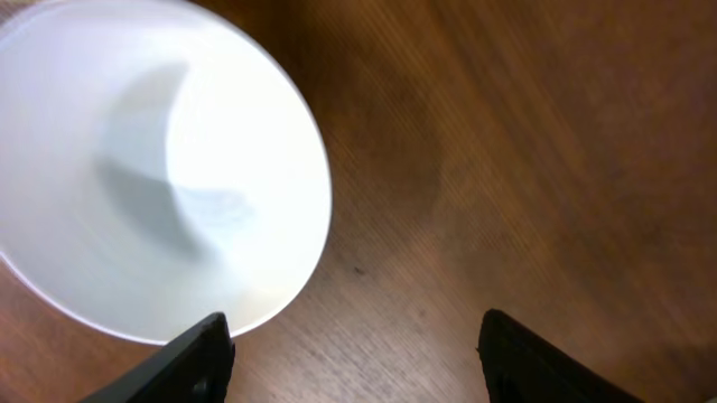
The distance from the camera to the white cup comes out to 17 cm.
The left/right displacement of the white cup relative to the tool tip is 9 cm to the left.
